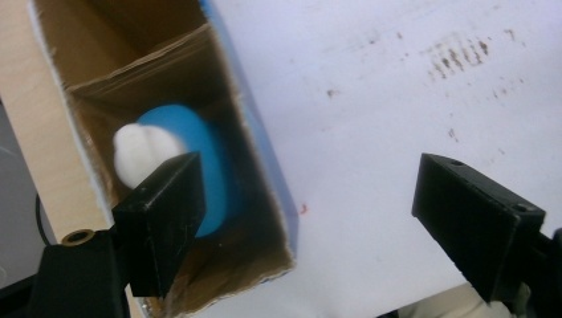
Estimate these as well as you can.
Guess how far point (495,134) is from the lens. Report lengths in inches.
12.6
Camera-to-point (324,27) range, in inches?
12.9
Can you tell me which is farther away, point (264,276) or point (40,147)?
point (40,147)
What's the depth of point (336,284) in this frame, in inches?
12.8
Tell me how far into the scene point (52,289) sits, measured from the camera. Report lengths in inches.
2.1
How far back from the lens is point (452,244), in inches?
3.3
